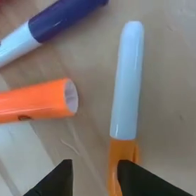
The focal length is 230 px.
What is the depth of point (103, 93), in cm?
10.0
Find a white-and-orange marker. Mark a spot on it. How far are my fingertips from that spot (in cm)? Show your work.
Where the fingertips would meet: at (97, 167), depth ≈ 10.9 cm
White-and-orange marker: at (124, 130), depth ≈ 9.7 cm
Ahead = object depth - fingertip depth = 9.7 - 10.9 = -1.2 cm
Right of the fingertips ≈ 1.0 cm
Down from the fingertips ≈ -1.8 cm
Total distance = sqrt(ahead^2 + right^2 + down^2) = sqrt((-1.2)^2 + 1.0^2 + (-1.8)^2) = 2.4 cm
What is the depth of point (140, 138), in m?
0.099
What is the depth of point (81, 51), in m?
0.098
